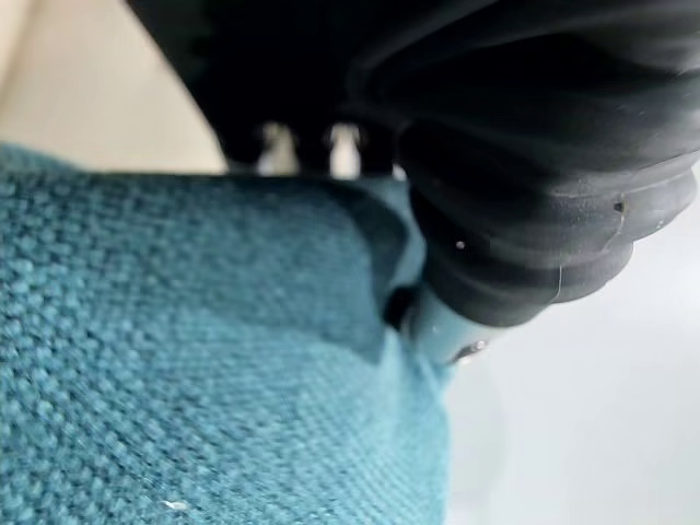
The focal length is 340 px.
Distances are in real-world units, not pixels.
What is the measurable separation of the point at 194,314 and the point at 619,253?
0.085 meters

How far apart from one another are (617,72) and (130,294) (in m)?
0.085

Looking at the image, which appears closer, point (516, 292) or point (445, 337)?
point (516, 292)

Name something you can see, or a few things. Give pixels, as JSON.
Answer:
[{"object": "teal weave", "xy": [197, 360]}]

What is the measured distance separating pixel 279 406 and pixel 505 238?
2.18 inches

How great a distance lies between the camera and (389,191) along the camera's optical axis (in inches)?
3.82

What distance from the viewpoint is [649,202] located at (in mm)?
61

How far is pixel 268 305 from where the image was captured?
77 millimetres

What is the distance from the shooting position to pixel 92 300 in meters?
0.061

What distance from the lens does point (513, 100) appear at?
0.170 feet

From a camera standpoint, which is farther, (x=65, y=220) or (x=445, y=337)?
(x=445, y=337)

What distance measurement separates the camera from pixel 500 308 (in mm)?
70

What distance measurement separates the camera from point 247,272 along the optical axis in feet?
0.250

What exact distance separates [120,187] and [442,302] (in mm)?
73

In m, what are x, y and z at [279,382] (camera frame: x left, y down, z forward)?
(0.017, 0.021, 0.073)

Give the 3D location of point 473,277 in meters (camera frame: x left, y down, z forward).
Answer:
(-0.022, -0.001, 0.067)

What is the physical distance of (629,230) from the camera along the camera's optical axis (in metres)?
0.062
